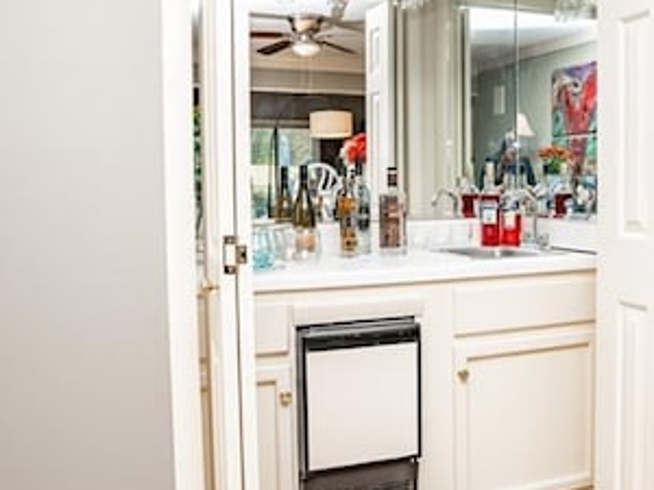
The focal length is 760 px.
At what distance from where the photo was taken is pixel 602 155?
82.6 inches

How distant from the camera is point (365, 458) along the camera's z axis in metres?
2.26

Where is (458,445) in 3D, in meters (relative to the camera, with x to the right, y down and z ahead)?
(0.41, 0.62, 2.36)

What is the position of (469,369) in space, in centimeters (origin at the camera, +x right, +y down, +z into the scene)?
(45, 38, 235)

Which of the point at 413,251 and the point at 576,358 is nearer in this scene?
the point at 576,358

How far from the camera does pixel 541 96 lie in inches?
127

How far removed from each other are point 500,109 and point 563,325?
122 centimetres

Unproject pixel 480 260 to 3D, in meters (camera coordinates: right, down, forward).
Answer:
(0.51, 0.05, 2.47)

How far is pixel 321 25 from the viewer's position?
301cm

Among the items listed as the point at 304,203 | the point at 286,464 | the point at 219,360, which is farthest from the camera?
the point at 304,203

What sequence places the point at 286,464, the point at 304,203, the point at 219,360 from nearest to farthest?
the point at 219,360
the point at 286,464
the point at 304,203

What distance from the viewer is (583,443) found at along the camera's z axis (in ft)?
8.08

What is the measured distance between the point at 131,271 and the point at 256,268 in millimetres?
646

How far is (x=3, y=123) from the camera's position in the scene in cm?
167

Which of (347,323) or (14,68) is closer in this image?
(14,68)

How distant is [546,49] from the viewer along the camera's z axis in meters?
3.21

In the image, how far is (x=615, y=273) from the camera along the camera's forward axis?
208cm

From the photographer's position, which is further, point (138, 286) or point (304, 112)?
point (304, 112)

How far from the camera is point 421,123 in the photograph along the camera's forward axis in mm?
3189

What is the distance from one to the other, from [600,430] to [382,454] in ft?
2.13

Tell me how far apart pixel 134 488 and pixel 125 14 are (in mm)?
1042

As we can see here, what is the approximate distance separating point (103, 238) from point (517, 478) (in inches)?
58.8

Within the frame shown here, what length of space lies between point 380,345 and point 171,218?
30.7 inches
